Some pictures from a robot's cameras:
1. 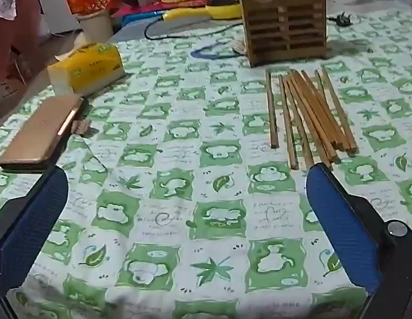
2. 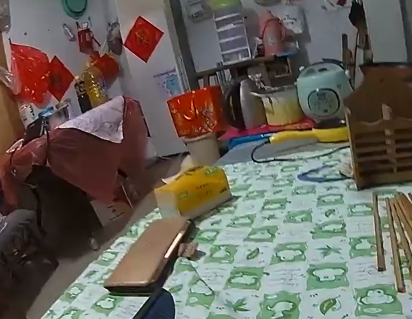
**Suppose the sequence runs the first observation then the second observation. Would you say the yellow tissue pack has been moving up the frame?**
no

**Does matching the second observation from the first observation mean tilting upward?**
yes

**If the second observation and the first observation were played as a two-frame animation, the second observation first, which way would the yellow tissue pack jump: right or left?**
left

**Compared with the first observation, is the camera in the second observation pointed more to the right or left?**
left

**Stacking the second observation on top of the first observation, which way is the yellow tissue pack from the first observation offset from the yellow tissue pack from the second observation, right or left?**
left

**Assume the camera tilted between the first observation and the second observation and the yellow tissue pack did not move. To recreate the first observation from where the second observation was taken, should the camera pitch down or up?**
down

